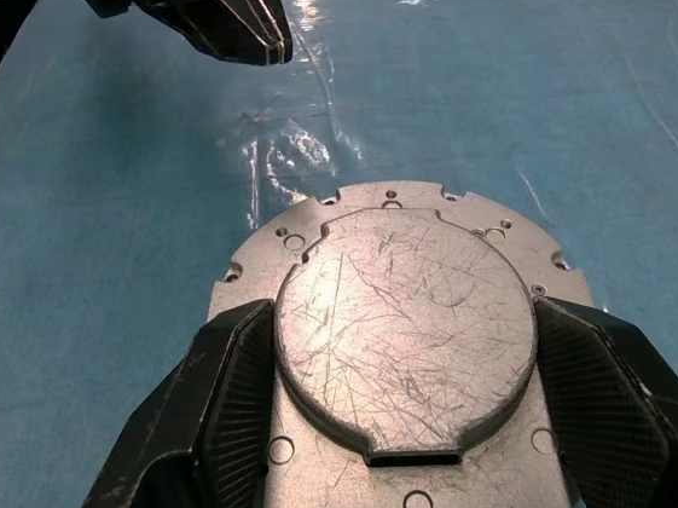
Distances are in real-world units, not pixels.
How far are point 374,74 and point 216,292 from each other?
155 mm

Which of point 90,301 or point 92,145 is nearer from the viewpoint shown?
point 90,301

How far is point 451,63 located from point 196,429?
0.216 m

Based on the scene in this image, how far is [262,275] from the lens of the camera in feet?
0.367

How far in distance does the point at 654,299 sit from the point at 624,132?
0.082 metres

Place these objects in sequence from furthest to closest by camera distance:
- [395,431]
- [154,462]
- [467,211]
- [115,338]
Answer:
1. [115,338]
2. [467,211]
3. [395,431]
4. [154,462]

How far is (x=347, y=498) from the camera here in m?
0.078

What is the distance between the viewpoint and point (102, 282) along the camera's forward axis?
162 mm

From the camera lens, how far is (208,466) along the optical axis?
0.061 m

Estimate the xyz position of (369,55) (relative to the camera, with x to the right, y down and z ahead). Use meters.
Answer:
(0.015, -0.097, 0.235)

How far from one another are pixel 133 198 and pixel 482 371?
150 millimetres

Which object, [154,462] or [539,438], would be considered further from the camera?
[539,438]

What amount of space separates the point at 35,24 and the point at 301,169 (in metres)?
0.197

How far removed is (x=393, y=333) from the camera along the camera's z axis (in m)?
0.092

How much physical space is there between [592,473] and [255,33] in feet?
0.347

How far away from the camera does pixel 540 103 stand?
0.209 meters

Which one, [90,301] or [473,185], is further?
[473,185]

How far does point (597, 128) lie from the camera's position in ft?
0.650

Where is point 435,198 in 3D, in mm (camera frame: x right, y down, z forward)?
(25, -14, 125)

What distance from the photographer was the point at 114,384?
0.140 metres

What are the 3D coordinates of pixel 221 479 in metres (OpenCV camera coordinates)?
(-0.016, 0.031, 0.065)

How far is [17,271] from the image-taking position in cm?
16.7

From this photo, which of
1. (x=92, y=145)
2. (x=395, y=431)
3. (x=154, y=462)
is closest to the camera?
(x=154, y=462)
